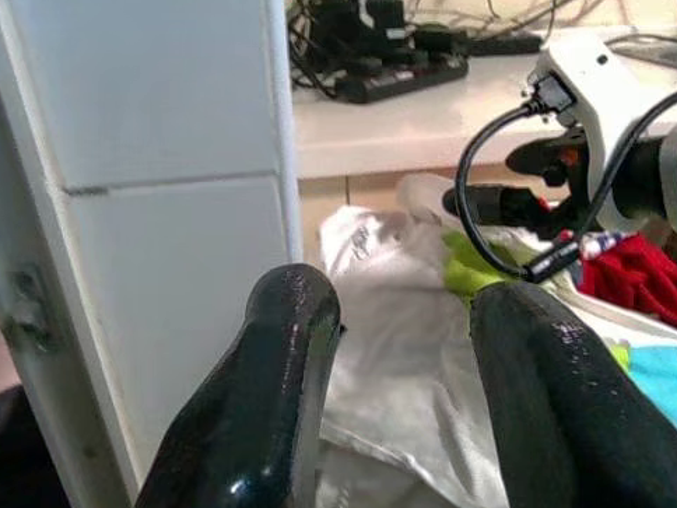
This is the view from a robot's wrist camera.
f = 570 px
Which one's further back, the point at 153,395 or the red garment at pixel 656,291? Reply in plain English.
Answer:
The red garment at pixel 656,291 is the more distant one.
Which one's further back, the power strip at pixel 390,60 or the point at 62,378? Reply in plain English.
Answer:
The power strip at pixel 390,60 is the more distant one.
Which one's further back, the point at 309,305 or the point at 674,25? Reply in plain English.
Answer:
The point at 674,25 is the more distant one.
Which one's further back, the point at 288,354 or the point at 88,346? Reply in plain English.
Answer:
The point at 88,346 is the more distant one.
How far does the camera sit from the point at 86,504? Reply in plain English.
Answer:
Roughly 396 mm.
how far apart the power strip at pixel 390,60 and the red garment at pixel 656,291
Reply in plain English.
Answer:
About 506 mm.
